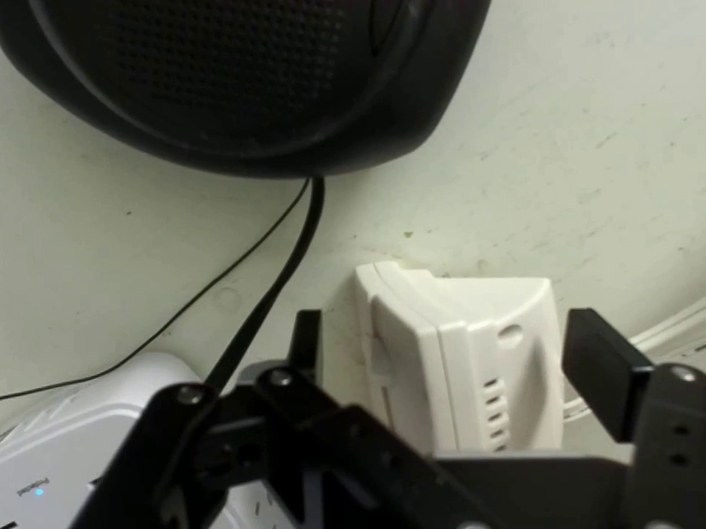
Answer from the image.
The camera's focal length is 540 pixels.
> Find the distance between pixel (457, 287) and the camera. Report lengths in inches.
About 7 inches
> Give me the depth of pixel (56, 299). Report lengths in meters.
About 0.20 meters
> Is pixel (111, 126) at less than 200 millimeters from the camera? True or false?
True
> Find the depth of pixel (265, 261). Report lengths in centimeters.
About 20 centimeters
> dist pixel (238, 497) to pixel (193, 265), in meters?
About 0.09 meters
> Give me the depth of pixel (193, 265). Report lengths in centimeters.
About 20 centimeters
